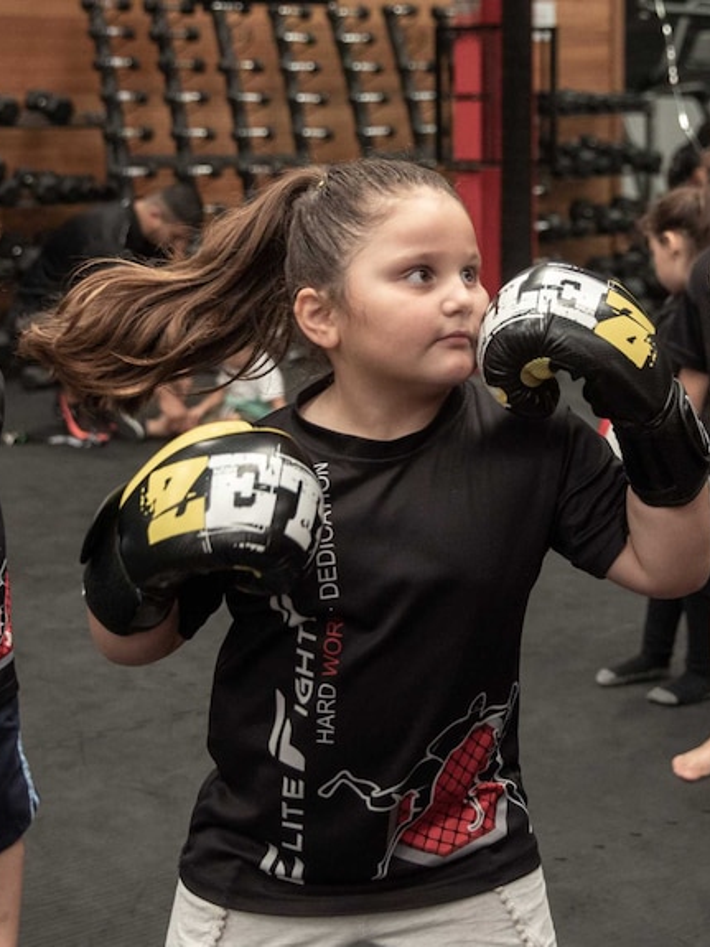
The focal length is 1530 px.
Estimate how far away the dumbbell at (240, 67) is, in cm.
818.8
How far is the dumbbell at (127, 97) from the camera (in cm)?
790.4
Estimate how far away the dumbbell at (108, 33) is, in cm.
784.0
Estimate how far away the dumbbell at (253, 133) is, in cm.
839.8
